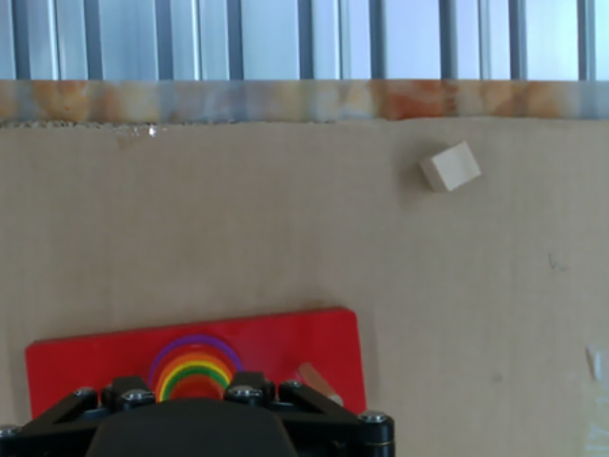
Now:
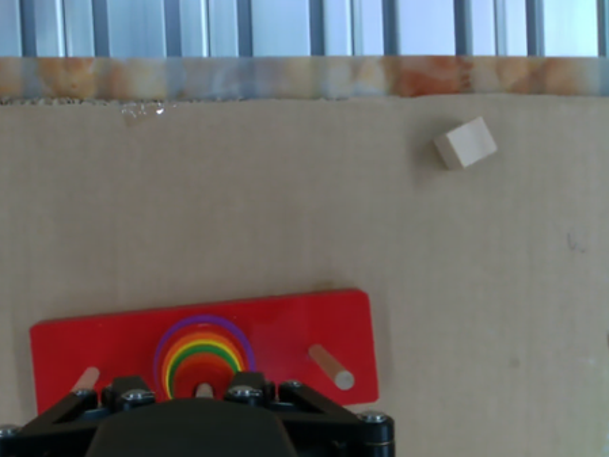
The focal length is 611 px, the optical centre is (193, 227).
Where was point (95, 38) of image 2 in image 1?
[88, 61]
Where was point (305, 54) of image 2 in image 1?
[295, 78]
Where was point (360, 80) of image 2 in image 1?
[348, 103]
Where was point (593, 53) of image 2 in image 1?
[573, 77]
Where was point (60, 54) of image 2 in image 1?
[54, 77]
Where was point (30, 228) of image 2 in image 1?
[25, 249]
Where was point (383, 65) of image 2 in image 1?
[370, 89]
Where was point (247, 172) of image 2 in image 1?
[238, 194]
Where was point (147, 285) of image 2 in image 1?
[140, 304]
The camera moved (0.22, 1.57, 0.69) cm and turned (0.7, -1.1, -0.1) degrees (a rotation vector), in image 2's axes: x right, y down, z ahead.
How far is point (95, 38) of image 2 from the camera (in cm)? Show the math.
Same point in image 1: (88, 61)
Lens distortion: small
Corrected for the turn = (88, 61) rotated by (-0.7, 1.1, 0.1) degrees = (101, 69)
Parallax in y = 69 - 38 = 31 px
Pixels from centre = 69 - 227 = -158 px
Depth = (focal length × move down - pixels from centre × move ahead) / parallax = (611 × 1.57 - (-158) × 0.69) / 31 = (959.27 - (-109.02)) / 31 = 1068.29 / 31 = 34.5 cm
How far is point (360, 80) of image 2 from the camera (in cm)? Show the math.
Same point in image 1: (348, 103)
Lens distortion: small
Corrected for the turn = (348, 103) rotated by (-0.7, 1.1, 0.1) degrees = (360, 110)
Parallax in y = 110 - 80 = 30 px
Pixels from centre = 110 - 227 = -117 px
Depth = (focal length × move down - pixels from centre × move ahead) / parallax = (611 × 1.57 - (-117) × 0.69) / 30 = (959.27 - (-80.73)) / 30 = 1040 / 30 = 34.7 cm
